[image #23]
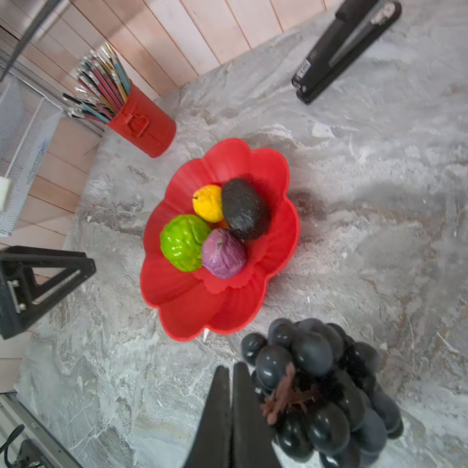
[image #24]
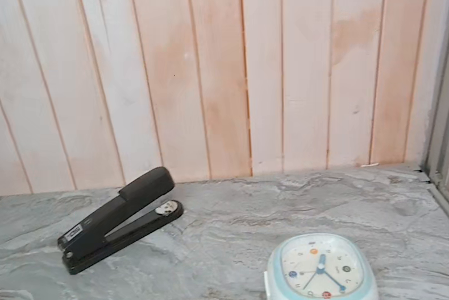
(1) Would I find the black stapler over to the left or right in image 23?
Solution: Right.
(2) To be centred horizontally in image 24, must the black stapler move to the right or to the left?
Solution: Right.
